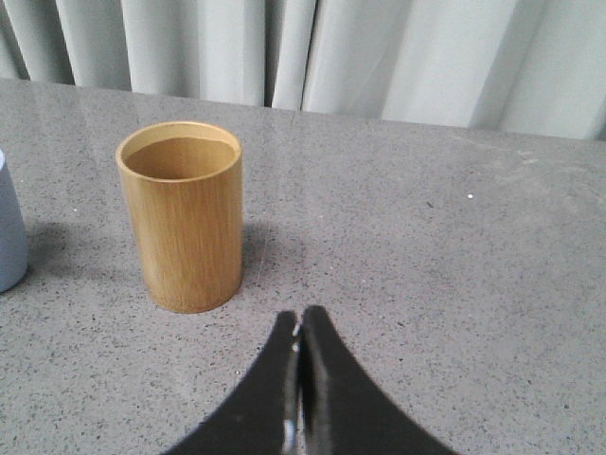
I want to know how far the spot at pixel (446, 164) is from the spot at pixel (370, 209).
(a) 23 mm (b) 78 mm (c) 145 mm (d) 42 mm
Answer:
c
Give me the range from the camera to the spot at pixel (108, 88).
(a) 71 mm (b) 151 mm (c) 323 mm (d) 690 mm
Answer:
d
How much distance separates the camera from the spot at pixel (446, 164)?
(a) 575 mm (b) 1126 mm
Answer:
a
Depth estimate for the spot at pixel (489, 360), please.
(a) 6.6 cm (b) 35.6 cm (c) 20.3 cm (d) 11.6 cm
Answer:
b
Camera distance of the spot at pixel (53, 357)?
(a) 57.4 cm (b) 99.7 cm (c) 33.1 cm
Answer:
c
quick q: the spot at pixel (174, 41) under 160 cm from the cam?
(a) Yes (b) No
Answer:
a
